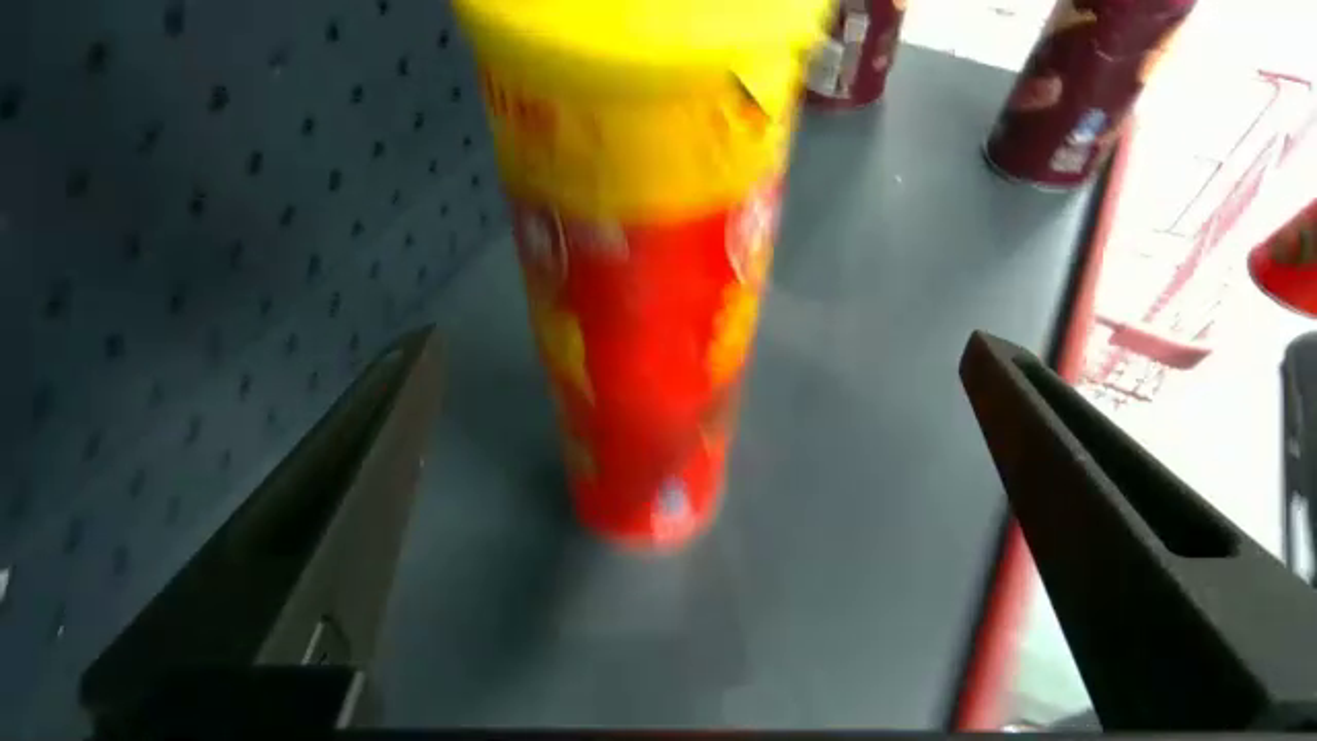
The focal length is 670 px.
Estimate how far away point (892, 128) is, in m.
0.425
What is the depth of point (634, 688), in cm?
23.1
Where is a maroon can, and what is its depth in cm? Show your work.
Location: (1104, 42)
Edges: (1033, 50), (1131, 106)
Span in pixels = √((1131 − 1033)² + (106 − 50)²) = 113 px
Real span ≈ 6.0 cm
Depth = focal length × real span ÷ span in pixels = 670 × 6.0 ÷ 113 = 35.6 cm
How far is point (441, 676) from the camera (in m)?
0.236
